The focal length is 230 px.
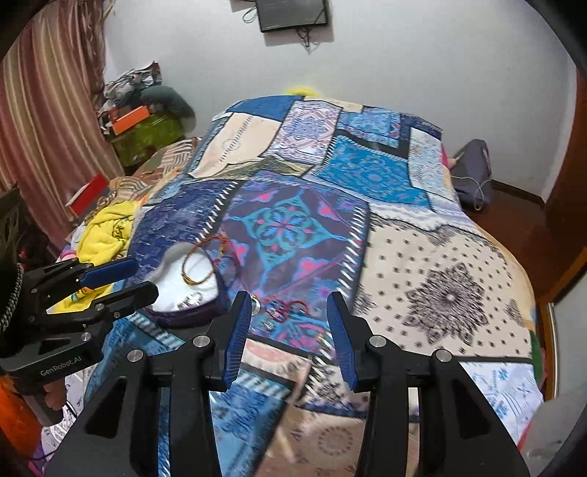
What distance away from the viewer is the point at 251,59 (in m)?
1.091

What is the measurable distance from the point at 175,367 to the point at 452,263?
276mm

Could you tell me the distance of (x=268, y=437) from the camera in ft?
0.473

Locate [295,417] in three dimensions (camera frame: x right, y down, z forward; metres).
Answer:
(0.009, 0.156, 0.159)

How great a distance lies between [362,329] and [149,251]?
0.331 meters

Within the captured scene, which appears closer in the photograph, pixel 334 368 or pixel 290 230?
pixel 334 368

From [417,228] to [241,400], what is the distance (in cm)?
30.4

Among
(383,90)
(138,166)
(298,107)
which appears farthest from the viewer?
(138,166)

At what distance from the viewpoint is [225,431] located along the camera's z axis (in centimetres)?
14.5

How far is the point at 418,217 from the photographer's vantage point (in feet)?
1.080

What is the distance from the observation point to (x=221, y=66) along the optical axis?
45.50 inches

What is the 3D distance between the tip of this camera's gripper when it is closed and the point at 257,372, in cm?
10.8

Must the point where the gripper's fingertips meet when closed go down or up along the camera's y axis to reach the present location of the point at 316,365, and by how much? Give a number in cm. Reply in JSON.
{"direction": "down", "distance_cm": 8.1}

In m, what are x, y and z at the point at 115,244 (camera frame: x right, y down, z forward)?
(-0.438, 0.004, 0.460)

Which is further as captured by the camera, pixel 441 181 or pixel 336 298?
pixel 441 181

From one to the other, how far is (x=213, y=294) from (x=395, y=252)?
210 mm

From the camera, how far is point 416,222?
306 millimetres

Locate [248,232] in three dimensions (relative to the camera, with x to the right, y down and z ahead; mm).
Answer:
(-49, -13, 295)

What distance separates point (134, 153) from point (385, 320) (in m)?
1.855

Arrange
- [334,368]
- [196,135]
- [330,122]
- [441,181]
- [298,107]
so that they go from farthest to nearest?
1. [196,135]
2. [298,107]
3. [330,122]
4. [441,181]
5. [334,368]

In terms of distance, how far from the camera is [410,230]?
269 mm

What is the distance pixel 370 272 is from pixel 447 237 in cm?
12.4

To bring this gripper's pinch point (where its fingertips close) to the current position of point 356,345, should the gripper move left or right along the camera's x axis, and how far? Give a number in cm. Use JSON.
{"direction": "right", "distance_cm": 2.5}

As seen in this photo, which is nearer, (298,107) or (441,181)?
(441,181)

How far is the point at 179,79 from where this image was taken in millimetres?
1259

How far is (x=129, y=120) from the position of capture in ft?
3.619

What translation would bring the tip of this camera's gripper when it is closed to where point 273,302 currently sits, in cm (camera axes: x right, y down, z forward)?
(-1.5, 2.9, 11.4)
